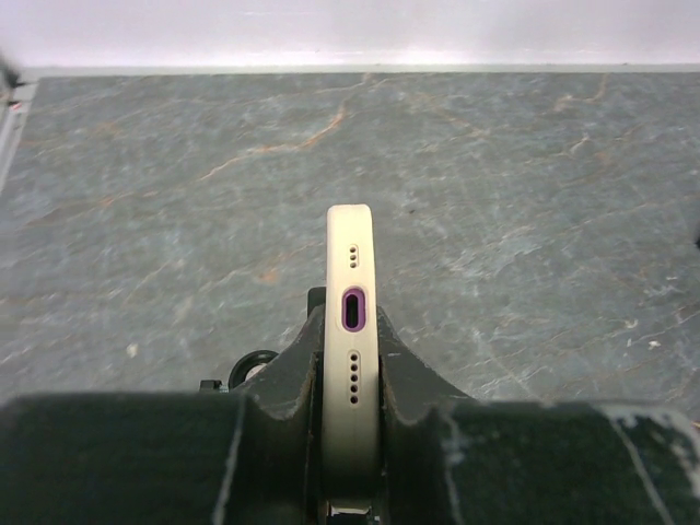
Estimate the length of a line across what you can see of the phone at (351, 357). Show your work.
True size ~ 1.1 cm
Edges: (324, 357), (377, 357)
Size in pixels = 377 - 324 = 53 px
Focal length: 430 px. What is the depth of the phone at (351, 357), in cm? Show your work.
Depth = focal length * true size / size in pixels = 430 * 1.1 / 53 = 8.9 cm
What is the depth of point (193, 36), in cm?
49.0
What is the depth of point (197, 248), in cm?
39.6
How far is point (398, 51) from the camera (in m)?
0.53
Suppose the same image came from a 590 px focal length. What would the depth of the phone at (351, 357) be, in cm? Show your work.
Depth = focal length * true size / size in pixels = 590 * 1.1 / 53 = 12.2 cm
